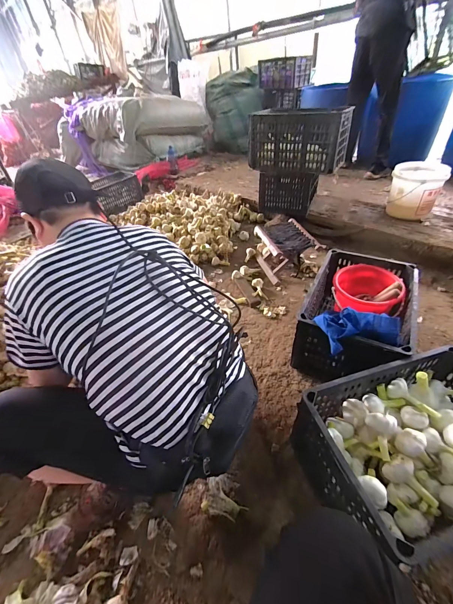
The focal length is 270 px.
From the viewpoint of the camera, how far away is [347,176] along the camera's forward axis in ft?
7.39

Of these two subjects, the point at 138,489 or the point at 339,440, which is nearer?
the point at 339,440

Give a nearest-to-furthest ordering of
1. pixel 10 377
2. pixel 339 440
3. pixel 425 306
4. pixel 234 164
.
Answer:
1. pixel 339 440
2. pixel 10 377
3. pixel 425 306
4. pixel 234 164

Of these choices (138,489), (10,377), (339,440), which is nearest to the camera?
(339,440)

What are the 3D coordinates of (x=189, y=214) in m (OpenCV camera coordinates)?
(-0.230, -0.547, 1.697)

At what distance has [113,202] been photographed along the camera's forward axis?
2.06 metres

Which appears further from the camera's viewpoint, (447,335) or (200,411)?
(447,335)

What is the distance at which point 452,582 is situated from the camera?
54.2cm

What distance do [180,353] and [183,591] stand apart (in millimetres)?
502

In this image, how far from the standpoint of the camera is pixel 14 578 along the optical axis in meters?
0.61

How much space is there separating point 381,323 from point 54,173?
2.688 ft

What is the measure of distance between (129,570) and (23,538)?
0.927 ft

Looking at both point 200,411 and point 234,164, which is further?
point 234,164

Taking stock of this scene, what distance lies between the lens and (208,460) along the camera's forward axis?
518 millimetres

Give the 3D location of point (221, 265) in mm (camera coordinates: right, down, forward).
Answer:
(-25, -191, 1438)

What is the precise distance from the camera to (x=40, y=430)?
53.3 centimetres

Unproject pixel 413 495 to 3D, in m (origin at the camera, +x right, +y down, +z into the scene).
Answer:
(0.383, 0.396, 0.559)

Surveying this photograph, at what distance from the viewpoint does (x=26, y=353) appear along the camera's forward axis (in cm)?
56.7

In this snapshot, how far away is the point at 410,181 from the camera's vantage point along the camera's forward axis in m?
1.38

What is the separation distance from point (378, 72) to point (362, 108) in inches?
8.98

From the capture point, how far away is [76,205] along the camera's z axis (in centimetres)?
60.1

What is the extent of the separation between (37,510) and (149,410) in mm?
500

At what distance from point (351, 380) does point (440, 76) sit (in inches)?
93.34
